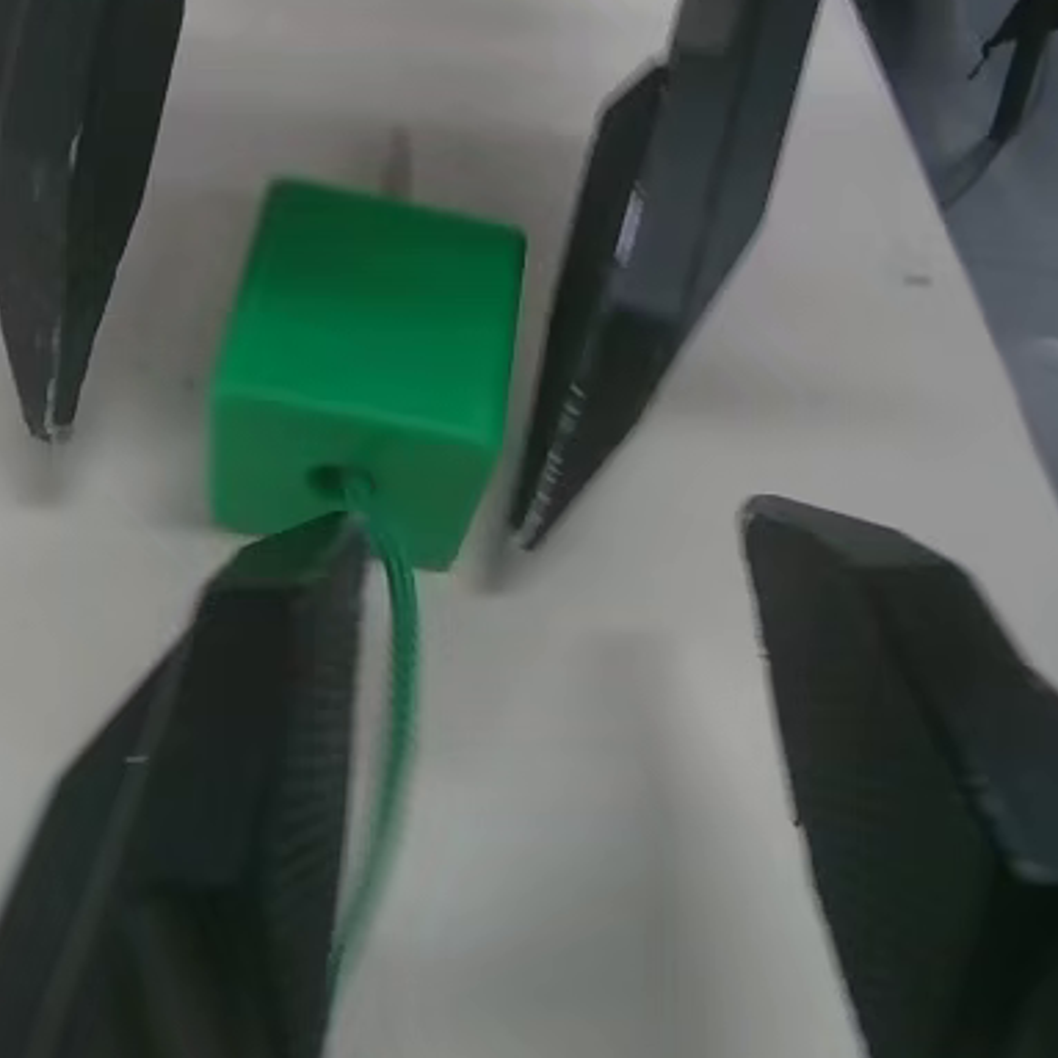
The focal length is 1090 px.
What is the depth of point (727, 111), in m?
0.103
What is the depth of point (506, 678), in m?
0.115
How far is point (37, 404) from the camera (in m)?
0.105
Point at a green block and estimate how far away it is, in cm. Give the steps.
Location: (377, 313)
Opposite edges: (226, 347), (505, 403)
Size in the image = sqrt((505 - 226)**2 + (403 - 347)**2) = 285 px
True size ~ 2.7 cm
Depth = focal length * true size / size in the image = 1090 * 2.7 / 285 = 10.3 cm
